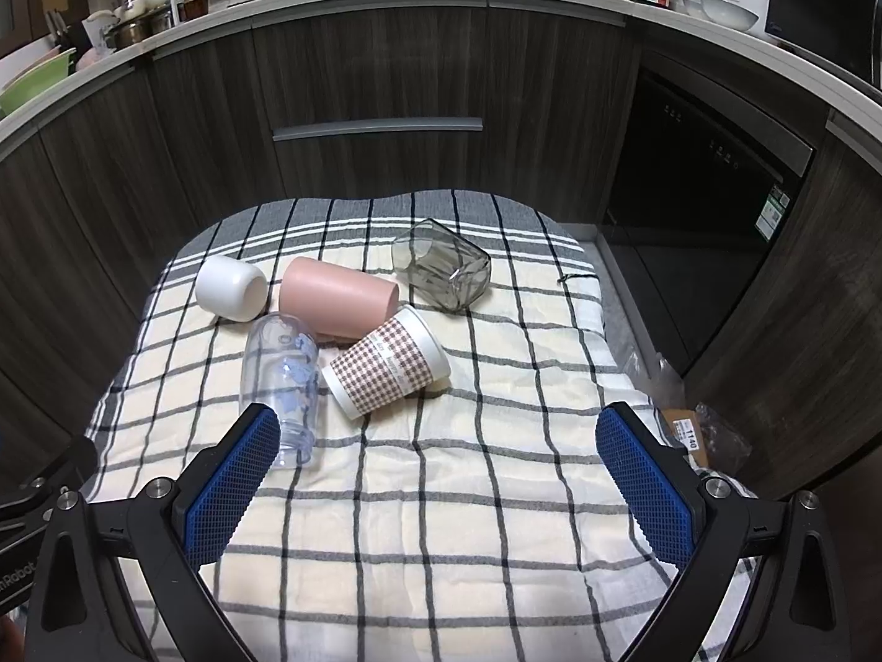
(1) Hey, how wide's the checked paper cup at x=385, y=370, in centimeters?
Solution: 5.8 cm
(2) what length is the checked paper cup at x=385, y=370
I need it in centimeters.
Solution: 9.4 cm
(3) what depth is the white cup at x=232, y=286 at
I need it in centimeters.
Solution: 35.7 cm
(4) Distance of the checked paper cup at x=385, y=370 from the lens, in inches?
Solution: 11.6 in
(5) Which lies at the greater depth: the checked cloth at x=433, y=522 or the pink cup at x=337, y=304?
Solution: the pink cup
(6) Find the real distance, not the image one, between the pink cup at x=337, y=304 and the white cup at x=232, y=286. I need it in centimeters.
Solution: 12.4 cm
